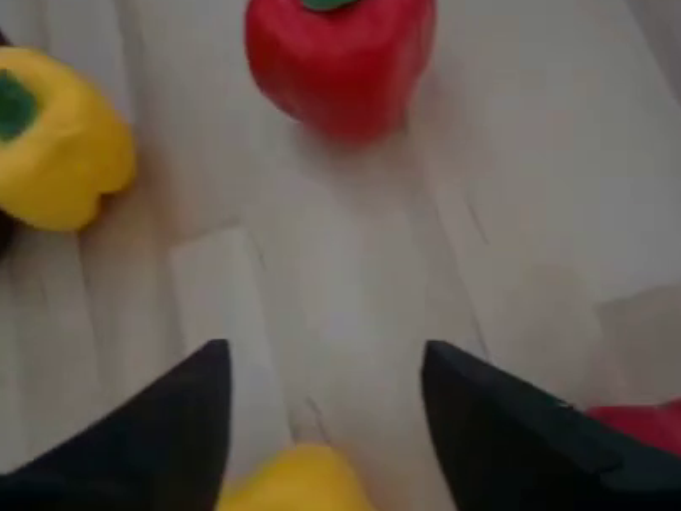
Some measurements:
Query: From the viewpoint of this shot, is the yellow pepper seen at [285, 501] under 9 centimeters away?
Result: no
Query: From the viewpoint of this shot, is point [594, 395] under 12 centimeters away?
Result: no
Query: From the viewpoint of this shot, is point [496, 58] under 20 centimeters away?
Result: no
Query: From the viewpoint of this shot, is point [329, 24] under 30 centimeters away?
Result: yes
